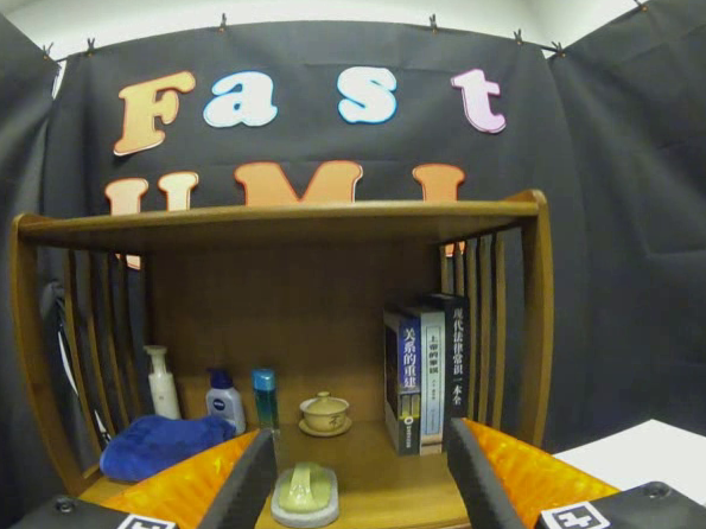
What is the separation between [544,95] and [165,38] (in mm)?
1407

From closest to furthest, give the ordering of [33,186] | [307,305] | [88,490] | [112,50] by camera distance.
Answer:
[88,490] < [307,305] < [33,186] < [112,50]

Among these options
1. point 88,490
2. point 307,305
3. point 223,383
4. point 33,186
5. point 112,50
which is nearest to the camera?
point 88,490

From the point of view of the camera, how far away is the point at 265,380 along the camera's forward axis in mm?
595

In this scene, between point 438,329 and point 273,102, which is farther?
point 273,102

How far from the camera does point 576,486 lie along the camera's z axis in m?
0.077

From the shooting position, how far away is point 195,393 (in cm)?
66.4

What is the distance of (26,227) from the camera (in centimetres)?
30.8

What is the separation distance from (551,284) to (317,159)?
2.822 ft

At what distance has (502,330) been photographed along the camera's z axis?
0.443 m

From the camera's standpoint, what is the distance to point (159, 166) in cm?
103.5

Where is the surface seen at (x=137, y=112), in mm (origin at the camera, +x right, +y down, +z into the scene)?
(-709, -581, 1042)

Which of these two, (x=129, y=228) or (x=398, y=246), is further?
(x=398, y=246)

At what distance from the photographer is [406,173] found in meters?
1.086

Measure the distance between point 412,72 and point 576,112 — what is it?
2.076ft

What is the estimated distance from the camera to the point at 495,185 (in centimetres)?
111.2

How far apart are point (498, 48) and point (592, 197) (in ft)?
2.382

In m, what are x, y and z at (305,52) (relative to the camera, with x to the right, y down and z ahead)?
(-0.158, -0.807, 1.102)

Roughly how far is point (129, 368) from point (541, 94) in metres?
1.526

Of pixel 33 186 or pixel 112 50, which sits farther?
pixel 112 50

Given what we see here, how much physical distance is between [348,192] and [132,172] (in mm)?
673

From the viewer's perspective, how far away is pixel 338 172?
1064mm

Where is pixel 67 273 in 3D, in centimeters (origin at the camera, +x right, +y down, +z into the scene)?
(-37.4, 1.0, 40.7)
